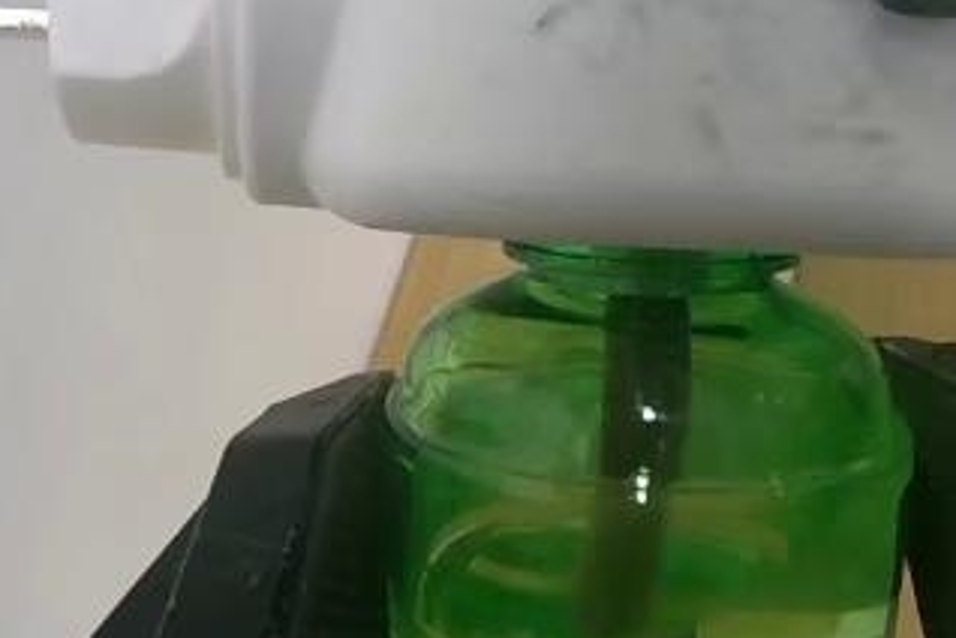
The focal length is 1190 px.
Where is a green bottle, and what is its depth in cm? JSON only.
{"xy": [656, 452], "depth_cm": 8.4}
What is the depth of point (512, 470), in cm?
8.6
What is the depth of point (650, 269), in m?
0.08
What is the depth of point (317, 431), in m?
0.09
